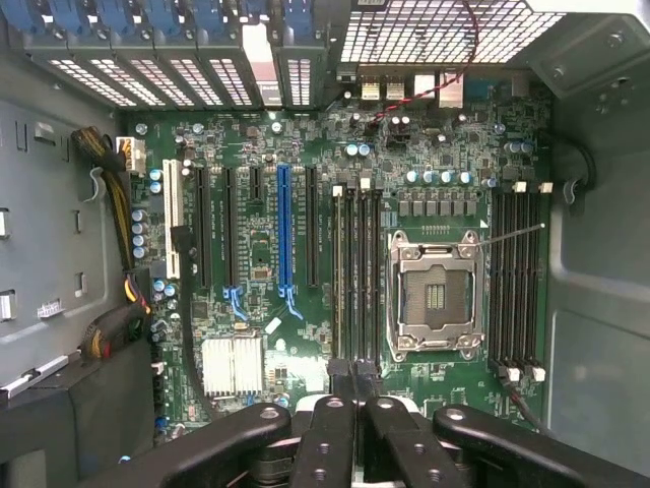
[INFO] pixel <62, 291> vs pixel <166, 178> farther: Pixel <166, 178>
[INFO] pixel <498, 277> range from camera: 31.2cm
[INFO] range to pixel <240, 257>: 30.7cm
[INFO] sensor-to-pixel <114, 238> distance: 28.9cm
